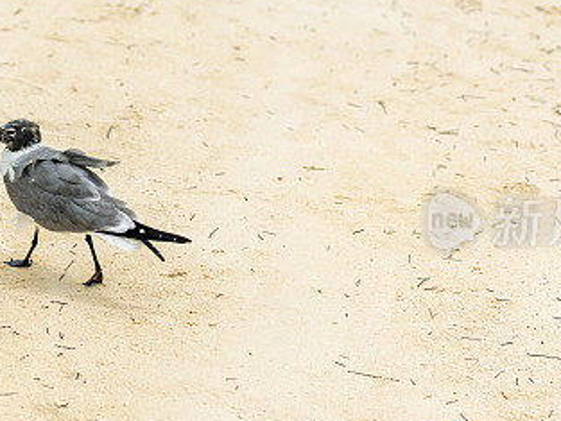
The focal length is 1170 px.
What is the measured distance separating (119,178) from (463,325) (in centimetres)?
197

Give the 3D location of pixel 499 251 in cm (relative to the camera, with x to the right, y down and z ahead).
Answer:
(108, 21, 609)

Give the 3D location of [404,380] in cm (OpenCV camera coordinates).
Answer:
(51, 72, 504)

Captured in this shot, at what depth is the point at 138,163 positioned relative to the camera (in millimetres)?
6403

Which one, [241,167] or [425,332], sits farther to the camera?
[241,167]

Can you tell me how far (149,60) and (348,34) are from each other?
1.47 metres

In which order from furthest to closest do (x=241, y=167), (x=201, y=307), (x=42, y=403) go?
(x=241, y=167) > (x=201, y=307) > (x=42, y=403)

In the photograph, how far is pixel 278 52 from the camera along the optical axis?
7.84m

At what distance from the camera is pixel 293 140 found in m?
6.81

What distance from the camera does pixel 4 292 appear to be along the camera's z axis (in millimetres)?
5186

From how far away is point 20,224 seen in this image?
5494 millimetres

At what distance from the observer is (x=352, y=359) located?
5.12 metres

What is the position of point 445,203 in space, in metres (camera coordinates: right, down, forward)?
(0.86, -0.04, 6.40)

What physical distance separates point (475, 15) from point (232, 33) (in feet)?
6.08

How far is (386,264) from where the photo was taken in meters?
5.82

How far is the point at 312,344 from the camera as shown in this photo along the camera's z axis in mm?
5169

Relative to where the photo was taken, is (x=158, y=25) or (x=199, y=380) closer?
(x=199, y=380)

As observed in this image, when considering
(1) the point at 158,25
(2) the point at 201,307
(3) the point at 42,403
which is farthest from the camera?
(1) the point at 158,25

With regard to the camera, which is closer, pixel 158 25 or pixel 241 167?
pixel 241 167

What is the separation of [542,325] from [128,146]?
245 cm

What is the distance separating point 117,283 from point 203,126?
5.51ft

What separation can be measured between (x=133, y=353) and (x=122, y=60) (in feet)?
10.1

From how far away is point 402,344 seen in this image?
5275 millimetres
